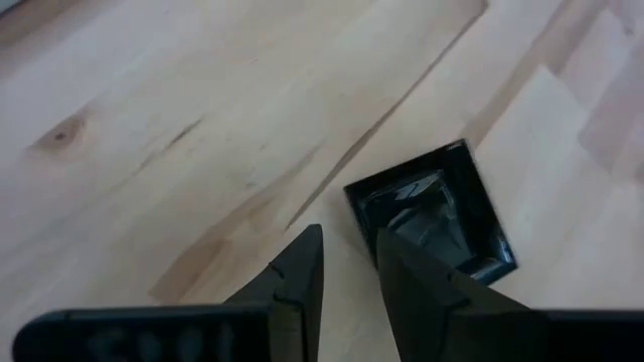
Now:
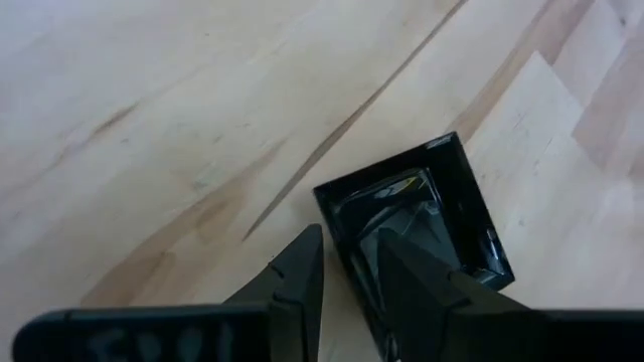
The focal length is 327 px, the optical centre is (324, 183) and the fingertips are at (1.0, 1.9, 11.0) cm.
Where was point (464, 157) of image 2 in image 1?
[471, 162]
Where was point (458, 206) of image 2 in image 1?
[467, 205]
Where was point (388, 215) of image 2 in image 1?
[411, 211]
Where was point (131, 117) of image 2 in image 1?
[196, 130]
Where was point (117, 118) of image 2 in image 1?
[186, 131]
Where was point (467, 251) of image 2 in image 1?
[475, 242]
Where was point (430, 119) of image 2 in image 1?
[444, 126]
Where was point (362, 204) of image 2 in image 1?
[386, 201]
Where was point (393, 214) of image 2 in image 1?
[415, 211]
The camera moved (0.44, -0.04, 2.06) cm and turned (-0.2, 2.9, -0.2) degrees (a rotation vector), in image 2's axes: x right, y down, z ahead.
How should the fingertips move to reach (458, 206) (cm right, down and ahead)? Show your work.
Same point in image 1: (467, 205)
Lens distortion: small
With the camera's turn undone = (467, 205) rotated by (0.2, -2.9, 0.2) degrees = (448, 204)
Disparity in x = 448 - 458 = -10 px
Pixels from centre = 448 - 324 = 124 px
Depth = (focal length × move right - pixels from centre × move ahead) / disparity = (327 × 0.44 - 124 × 2.06) / (-10) = (143.88 - 255.44) / (-10) = -111.56 / (-10) = 11.2 cm
Right of the camera = (x - centre x) × depth / focal length = (458 - 324) × 11.2 / 327 = 4.6 cm
Down from the camera = (y - centre y) × depth / focal length = (206 - 183) × 11.2 / 327 = 0.8 cm
Offset = (right, down, depth) - fingertips = (4.6, 0.8, 11.2) - (1.0, 1.9, 11.0) = (3.6, -1.1, 0.2) cm
Is that point where the fingertips would close? maybe
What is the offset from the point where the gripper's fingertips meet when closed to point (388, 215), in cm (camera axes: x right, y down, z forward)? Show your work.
Same point in image 1: (411, 211)
Lens distortion: small
With the camera's turn undone = (411, 211) rotated by (0.2, -2.9, 0.2) degrees = (393, 210)
Disparity in x = 393 - 388 = 5 px, too small to triangulate
Estimated depth ≈ 10.8 cm
Right of the camera = (x - centre x) × depth / focal length = (388 - 324) × 10.8 / 327 = 2.1 cm
Down from the camera = (y - centre y) × depth / focal length = (215 - 183) × 10.8 / 327 = 1.1 cm
Offset = (right, down, depth) - fingertips = (2.1, 1.1, 10.8) - (1.0, 1.9, 11.0) = (1.1, -0.8, -0.2) cm
Is that point where the fingertips would close? yes
